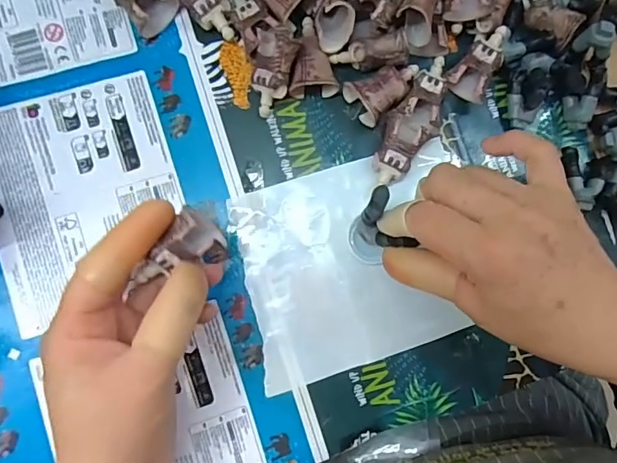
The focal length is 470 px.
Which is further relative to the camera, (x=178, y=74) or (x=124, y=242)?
(x=178, y=74)

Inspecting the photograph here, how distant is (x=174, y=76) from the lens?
304 millimetres

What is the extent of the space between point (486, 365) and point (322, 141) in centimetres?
17.6

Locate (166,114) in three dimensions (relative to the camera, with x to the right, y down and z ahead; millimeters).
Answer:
(-86, -72, 302)

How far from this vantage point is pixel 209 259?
295 millimetres

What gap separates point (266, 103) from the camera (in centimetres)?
29.6

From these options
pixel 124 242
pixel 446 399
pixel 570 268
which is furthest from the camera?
pixel 446 399

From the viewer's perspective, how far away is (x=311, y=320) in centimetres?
29.4

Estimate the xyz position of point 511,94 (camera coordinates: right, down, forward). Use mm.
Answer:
(133, -90, 295)

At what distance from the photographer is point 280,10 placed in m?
0.290

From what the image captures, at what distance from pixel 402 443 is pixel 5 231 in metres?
0.280

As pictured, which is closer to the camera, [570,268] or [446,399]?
[570,268]

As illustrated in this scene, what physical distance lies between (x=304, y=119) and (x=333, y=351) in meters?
0.146

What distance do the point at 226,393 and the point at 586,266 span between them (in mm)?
212

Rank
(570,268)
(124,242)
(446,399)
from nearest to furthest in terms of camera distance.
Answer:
(570,268) < (124,242) < (446,399)

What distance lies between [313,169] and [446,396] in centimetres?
16.4

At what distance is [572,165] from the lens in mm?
292

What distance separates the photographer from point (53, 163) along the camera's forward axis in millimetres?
302

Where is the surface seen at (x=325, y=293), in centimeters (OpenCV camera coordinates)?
(1.1, 3.8, 29.5)

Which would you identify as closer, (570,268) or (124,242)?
(570,268)

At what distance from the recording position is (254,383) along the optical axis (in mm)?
291

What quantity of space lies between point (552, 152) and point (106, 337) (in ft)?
0.771

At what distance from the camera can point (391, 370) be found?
11.49 inches
